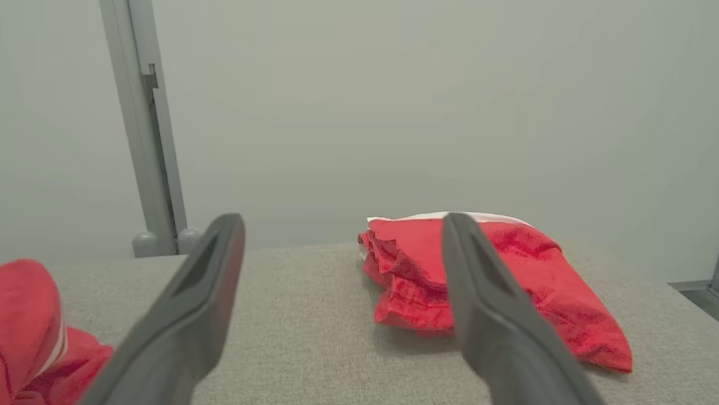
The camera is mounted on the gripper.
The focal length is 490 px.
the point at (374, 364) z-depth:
0.305 metres.
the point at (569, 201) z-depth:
0.847 metres.
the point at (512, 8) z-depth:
0.706 metres.
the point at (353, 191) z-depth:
0.793 metres.
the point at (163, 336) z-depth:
0.074 metres.
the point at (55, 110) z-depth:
0.681 metres.
